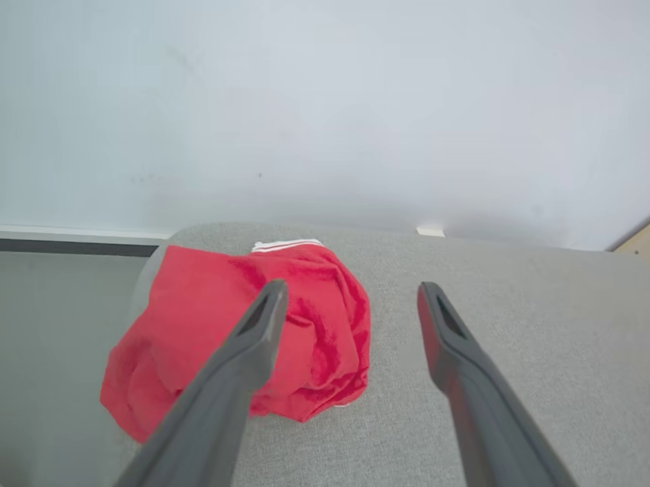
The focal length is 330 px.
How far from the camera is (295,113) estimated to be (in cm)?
53.8

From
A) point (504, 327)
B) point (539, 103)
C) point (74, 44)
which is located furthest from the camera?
point (539, 103)

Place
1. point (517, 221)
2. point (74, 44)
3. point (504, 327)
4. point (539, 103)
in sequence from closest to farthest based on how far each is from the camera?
1. point (504, 327)
2. point (74, 44)
3. point (539, 103)
4. point (517, 221)

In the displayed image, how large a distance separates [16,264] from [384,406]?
0.77 metres

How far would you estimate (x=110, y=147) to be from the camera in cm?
55.6

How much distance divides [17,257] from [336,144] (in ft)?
2.19

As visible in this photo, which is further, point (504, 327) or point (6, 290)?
point (6, 290)

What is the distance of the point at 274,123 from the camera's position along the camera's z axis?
0.55 m

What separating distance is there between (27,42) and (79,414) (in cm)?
53.4

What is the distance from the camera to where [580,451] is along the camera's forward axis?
27.8 cm

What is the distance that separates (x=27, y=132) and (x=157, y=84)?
218 millimetres

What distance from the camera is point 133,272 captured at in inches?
28.51

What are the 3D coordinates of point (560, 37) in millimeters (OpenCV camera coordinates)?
(345, -305, 464)

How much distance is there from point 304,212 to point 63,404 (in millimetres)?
522

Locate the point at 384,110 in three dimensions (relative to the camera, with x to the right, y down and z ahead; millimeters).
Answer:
(96, -214, 542)

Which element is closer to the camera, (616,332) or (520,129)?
(616,332)

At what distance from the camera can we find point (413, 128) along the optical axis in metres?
0.57

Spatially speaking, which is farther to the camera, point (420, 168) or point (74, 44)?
point (420, 168)

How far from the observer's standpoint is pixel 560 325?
386 millimetres

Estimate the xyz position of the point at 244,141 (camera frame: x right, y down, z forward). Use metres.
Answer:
(-0.130, -0.166, 0.567)

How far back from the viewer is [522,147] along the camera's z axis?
0.60 meters

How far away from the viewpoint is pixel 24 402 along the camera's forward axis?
0.53 metres

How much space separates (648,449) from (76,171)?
2.855 feet
